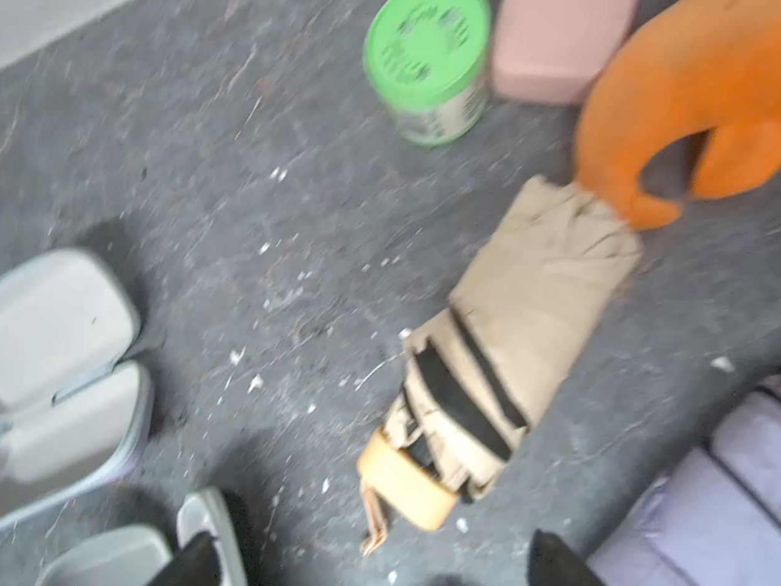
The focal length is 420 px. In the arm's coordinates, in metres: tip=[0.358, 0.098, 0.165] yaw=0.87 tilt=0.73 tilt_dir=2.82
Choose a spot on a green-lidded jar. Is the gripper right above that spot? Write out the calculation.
Green-lidded jar: pixel (428, 59)
Going straight down, the gripper lands at: (461, 475)
Offset right in the picture ≈ -0.007 m
Offset up in the picture ≈ 0.199 m
Picture right, in the arm's axes = (cos(yaw), sin(yaw)) = (cos(0.87), sin(0.87)) = (0.645, 0.764)
Picture up, in the arm's axes = (-sin(yaw), cos(yaw)) = (-0.764, 0.645)
Move = offset right × picture right + offset up × picture up = -0.007 × (0.645, 0.764) + 0.199 × (-0.764, 0.645) = (-0.157, 0.123) m
New position = tip + move = (0.358, 0.098) + (-0.157, 0.123) = (0.201, 0.221) m
Distance to move = √((-0.157)² + 0.123²) = 0.199 m
Lined up (within 0.02 m)? 0.199 ≥ 0.02, so no
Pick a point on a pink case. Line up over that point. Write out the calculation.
Pink case: pixel (564, 13)
Going straight down, the gripper lands at: (461, 475)
Offset right in the picture ≈ 0.063 m
Offset up in the picture ≈ 0.221 m
Picture right, in the arm's axes = (cos(yaw), sin(yaw)) = (cos(0.87), sin(0.87)) = (0.645, 0.764)
Picture up, in the arm's axes = (-sin(yaw), cos(yaw)) = (-0.764, 0.645)
Move = offset right × picture right + offset up × picture up = 0.063 × (0.645, 0.764) + 0.221 × (-0.764, 0.645) = (-0.128, 0.191) m
New position = tip + move = (0.358, 0.098) + (-0.128, 0.191) = (0.230, 0.289) m
Distance to move = √((-0.128)² + 0.191²) = 0.230 m
Lined up before moving (within 0.02 m)? 0.230 ≥ 0.02, so no
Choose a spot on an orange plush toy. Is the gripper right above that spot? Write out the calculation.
Orange plush toy: pixel (777, 66)
Going straight down, the gripper lands at: (461, 475)
Offset right in the picture ≈ 0.136 m
Offset up in the picture ≈ 0.155 m
Picture right, in the arm's axes = (cos(yaw), sin(yaw)) = (cos(0.87), sin(0.87)) = (0.645, 0.764)
Picture up, in the arm's axes = (-sin(yaw), cos(yaw)) = (-0.764, 0.645)
Move = offset right × picture right + offset up × picture up = 0.136 × (0.645, 0.764) + 0.155 × (-0.764, 0.645) = (-0.031, 0.204) m
New position = tip + move = (0.358, 0.098) + (-0.031, 0.204) = (0.327, 0.302) m
Distance to move = √((-0.031)² + 0.204²) = 0.206 m
Lined up (within 0.02 m)? 0.206 ≥ 0.02, so no
